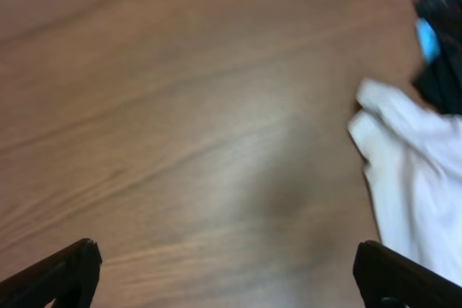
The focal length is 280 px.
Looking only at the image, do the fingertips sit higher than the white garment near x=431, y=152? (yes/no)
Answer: no
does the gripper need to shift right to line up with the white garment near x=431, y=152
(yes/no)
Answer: yes
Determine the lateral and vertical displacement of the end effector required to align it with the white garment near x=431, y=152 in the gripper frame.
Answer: 22.6 cm to the right, 5.5 cm down
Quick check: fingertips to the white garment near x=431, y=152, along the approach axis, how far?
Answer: 20.7 cm
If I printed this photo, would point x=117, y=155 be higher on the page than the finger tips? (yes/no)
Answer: yes
